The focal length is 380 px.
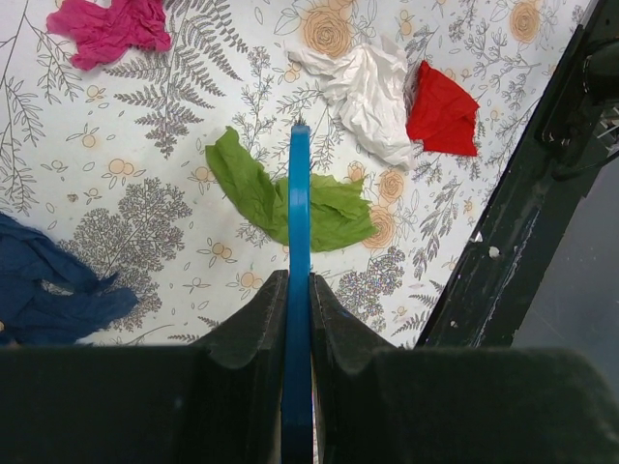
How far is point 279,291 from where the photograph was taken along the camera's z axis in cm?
12.0

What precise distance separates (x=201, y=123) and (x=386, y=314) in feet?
0.805

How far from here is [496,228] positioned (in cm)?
41.1

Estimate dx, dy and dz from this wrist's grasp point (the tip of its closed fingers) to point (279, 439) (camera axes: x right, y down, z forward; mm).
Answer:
(-5, 37, -48)

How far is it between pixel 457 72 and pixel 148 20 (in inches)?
10.83

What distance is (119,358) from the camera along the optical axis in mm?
33

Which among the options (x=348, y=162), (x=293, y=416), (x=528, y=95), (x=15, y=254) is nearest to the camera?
(x=293, y=416)

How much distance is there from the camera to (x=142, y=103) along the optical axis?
0.271 metres

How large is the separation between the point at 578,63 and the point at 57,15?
0.486 meters

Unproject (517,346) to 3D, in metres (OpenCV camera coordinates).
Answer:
(0.260, 0.133, 0.452)

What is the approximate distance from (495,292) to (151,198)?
1.221 feet

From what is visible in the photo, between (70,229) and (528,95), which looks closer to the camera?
(70,229)

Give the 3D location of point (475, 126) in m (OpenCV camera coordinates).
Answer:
(0.173, -0.109, 0.376)

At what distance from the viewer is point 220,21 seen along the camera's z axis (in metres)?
0.280

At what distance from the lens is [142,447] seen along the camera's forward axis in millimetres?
29

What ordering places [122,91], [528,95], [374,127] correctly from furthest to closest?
[528,95] > [374,127] > [122,91]

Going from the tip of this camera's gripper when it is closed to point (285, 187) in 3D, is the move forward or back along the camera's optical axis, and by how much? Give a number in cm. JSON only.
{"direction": "forward", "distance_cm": 15.3}

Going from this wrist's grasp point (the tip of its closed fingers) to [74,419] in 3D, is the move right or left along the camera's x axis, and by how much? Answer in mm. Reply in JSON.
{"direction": "left", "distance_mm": 17}

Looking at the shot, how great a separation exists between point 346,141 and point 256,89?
0.088 metres

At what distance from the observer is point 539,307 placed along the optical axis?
455 mm

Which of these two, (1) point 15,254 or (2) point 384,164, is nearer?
(1) point 15,254

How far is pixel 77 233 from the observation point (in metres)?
0.270

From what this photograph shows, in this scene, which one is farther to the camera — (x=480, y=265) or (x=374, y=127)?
(x=480, y=265)

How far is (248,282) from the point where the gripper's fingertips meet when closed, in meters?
0.178

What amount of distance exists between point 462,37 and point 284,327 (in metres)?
0.360

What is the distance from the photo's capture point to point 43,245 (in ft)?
0.833

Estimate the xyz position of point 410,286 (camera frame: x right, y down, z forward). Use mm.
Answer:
(109, 51, 380)
